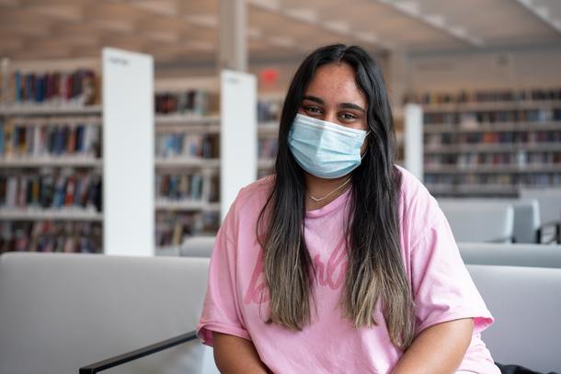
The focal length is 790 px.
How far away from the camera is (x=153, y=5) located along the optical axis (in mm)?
10648

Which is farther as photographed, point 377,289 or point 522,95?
point 522,95

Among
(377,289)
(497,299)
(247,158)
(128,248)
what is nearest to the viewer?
(377,289)

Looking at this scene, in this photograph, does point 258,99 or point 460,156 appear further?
point 460,156

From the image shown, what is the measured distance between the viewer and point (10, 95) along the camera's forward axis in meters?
5.83

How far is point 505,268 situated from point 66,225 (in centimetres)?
416

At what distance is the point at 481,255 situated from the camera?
2.63 m

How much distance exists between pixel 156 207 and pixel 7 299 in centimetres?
414

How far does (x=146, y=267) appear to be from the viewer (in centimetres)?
257

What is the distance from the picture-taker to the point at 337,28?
41.7ft

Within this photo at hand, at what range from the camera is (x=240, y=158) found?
6.81m

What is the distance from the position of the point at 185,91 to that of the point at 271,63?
32.2ft

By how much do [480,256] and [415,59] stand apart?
43.4 ft

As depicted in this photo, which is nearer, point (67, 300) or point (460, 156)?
point (67, 300)

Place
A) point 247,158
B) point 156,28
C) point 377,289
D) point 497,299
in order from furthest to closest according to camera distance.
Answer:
point 156,28 > point 247,158 > point 497,299 > point 377,289

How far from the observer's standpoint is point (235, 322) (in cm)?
185

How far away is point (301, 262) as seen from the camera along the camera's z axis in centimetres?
178

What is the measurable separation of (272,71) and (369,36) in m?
2.88

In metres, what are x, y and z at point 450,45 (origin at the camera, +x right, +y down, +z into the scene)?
(3.22, -2.68, 14.88)

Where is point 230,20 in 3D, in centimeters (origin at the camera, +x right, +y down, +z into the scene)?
(-56, -184, 870)

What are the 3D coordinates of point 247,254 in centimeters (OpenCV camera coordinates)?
(-8, 16, 185)

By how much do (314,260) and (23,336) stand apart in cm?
131

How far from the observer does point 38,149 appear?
573cm
